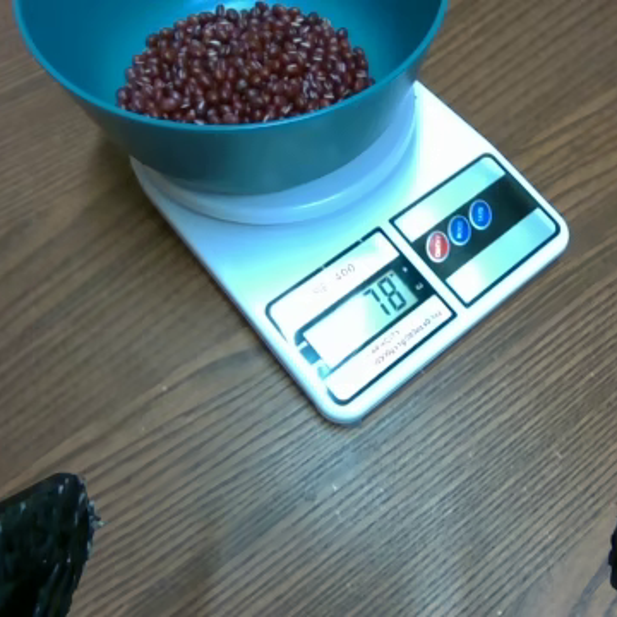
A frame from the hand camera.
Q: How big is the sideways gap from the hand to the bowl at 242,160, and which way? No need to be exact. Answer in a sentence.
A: The lateral move that lines the hand up with the bowl at 242,160 is 4 centimetres left.
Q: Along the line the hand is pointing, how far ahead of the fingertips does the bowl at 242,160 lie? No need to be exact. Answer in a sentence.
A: The remaining forward travel before the fingers are even with the bowl at 242,160 is 13 centimetres.
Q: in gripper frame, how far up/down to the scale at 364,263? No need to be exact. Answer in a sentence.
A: The gripper's vertical error to the scale at 364,263, expressed in its own frame, is 2 centimetres down.
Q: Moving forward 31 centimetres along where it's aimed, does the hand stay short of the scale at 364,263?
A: nope
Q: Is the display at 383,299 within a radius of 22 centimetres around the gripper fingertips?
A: yep
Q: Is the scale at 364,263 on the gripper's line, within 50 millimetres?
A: yep
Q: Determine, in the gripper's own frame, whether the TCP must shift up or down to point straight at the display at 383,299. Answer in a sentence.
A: For pointing at the display at 383,299, the required vertical shift in the tool frame is down.
